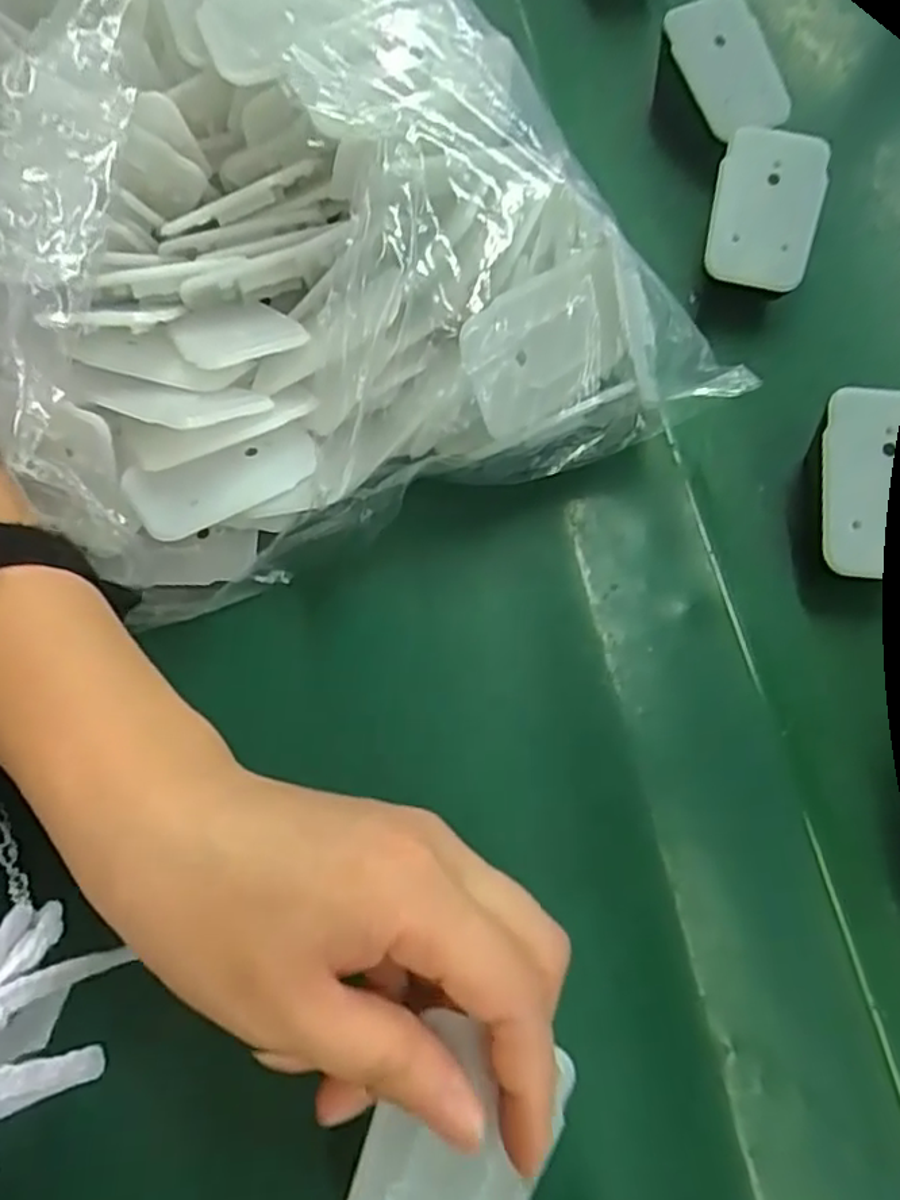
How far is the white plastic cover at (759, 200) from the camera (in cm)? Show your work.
Edges: (783, 130), (751, 288)
Actual span ≈ 6.6 cm
Span in the image = √((783 - 751)² + (288 - 130)²) = 161 px
Focal length ≈ 770 px
Distance = focal length · actual span / span in the image = 770 · 6.6 / 161 = 31.6 cm
